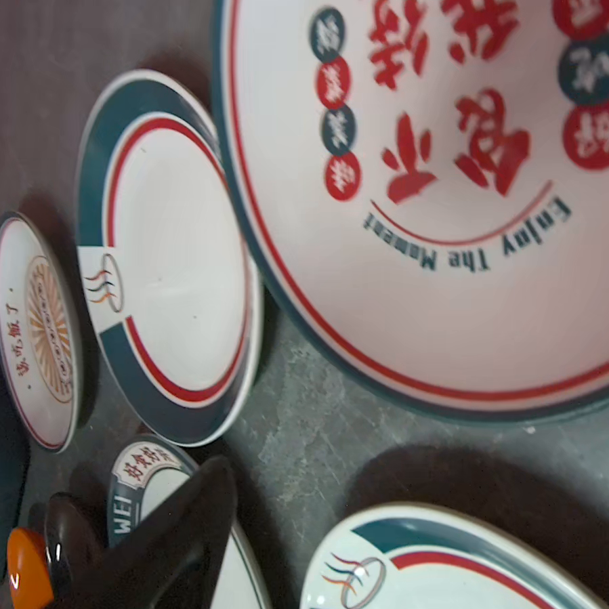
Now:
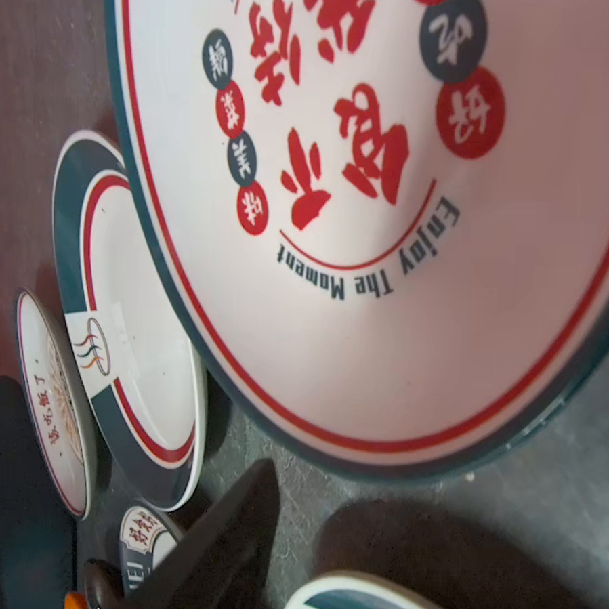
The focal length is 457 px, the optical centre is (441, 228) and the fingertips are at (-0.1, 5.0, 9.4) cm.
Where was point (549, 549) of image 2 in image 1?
[596, 491]
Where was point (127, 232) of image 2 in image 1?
[171, 176]
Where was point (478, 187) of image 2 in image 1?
[595, 195]
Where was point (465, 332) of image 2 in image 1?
[562, 308]
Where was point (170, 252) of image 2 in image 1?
[245, 203]
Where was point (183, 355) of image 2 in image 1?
[224, 302]
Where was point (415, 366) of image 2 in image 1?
[506, 332]
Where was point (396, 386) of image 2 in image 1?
[485, 346]
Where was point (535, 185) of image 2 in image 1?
out of view
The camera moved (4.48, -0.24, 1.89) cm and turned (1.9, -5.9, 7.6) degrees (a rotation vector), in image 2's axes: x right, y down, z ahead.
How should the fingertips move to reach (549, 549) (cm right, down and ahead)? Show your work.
Match in image 1: (596, 491)
Lens distortion: small
Corrected for the turn = (596, 491) rotated by (-1.9, 5.9, -7.6) degrees = (692, 497)
Shift in x = 692 - 549 = 143 px
Pixels from centre = 692 - 441 = 251 px
Depth = (focal length * move right - pixels from centre * move ahead) / shift = (457 * 4.48 - 251 * 1.89) / 143 = (2047.36 - 474.39) / 143 = 1572.97 / 143 = 11.0 cm
Right of the camera ≈ 2.6 cm
Down from the camera ≈ 7.3 cm
From the fingertips = (right, down, depth) - fingertips = (2.6, 7.3, 11.0) - (-0.1, 5.0, 9.4) = (2.7, 2.3, 1.6) cm
Between the fingers? no
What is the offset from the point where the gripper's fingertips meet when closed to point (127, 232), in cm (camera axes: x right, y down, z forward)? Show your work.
Match in image 1: (171, 176)
Lens distortion: small
Corrected for the turn = (171, 176) rotated by (-1.9, 5.9, -7.6) degrees = (228, 225)
Shift in x = 228 - 127 = 101 px
Pixels from centre = 228 - 441 = -213 px
Depth = (focal length * move right - pixels from centre * move ahead) / shift = (457 * 4.48 - (-213) * 1.89) / 101 = (2047.36 - (-402.57)) / 101 = 2449.93 / 101 = 24.3 cm
Right of the camera = (x - centre x) * depth / focal length = (127 - 441) * 24.3 / 457 = -16.7 cm
Down from the camera = (y - centre y) * depth / focal length = (232 - 228) * 24.3 / 457 = 0.2 cm
From the fingertips = (right, down, depth) - fingertips = (-16.7, 0.2, 24.3) - (-0.1, 5.0, 9.4) = (-16.6, -4.8, 14.9) cm
Between the fingers? no
